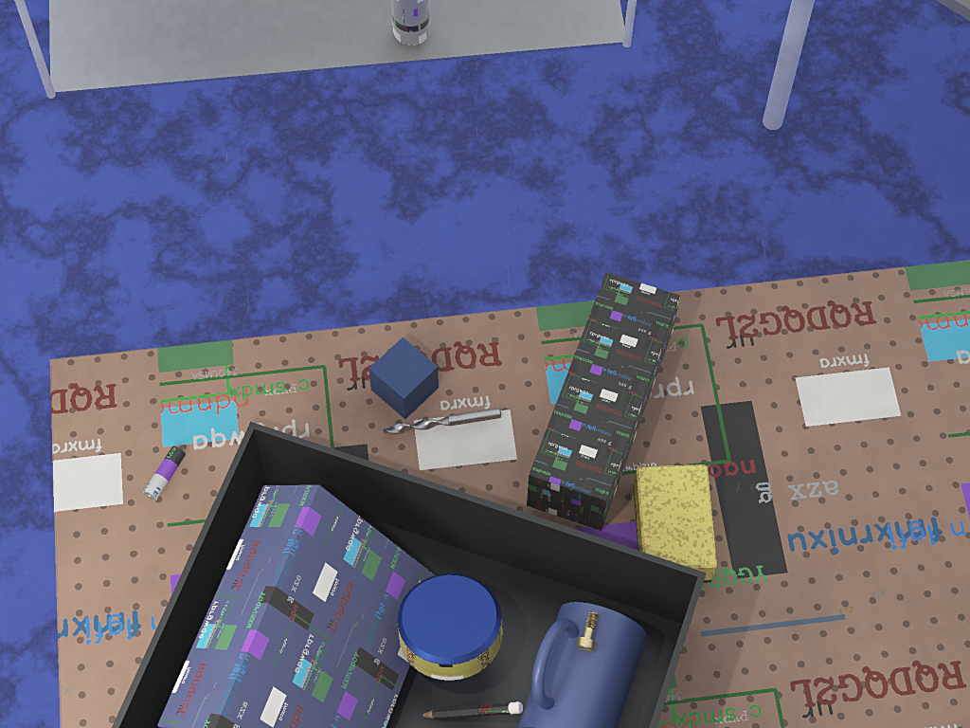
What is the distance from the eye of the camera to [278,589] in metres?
1.494

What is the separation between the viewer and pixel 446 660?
1533mm

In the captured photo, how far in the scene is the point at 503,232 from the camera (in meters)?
2.608

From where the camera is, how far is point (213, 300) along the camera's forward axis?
255.7 centimetres

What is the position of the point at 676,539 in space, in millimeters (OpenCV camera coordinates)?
(165, 152, 1652)

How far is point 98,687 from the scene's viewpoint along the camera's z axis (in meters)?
1.631

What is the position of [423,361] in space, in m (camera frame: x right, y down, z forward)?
(-0.055, -0.002, 1.724)

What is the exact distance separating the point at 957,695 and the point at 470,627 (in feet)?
1.407

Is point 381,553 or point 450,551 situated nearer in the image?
point 381,553

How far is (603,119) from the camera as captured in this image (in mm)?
2692

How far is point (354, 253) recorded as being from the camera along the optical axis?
2592 millimetres

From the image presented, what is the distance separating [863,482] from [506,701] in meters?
0.381

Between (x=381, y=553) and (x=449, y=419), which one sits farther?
(x=449, y=419)

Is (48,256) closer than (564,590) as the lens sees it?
No

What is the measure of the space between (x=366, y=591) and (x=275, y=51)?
1345mm

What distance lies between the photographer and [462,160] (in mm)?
2660

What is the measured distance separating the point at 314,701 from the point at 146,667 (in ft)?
0.444
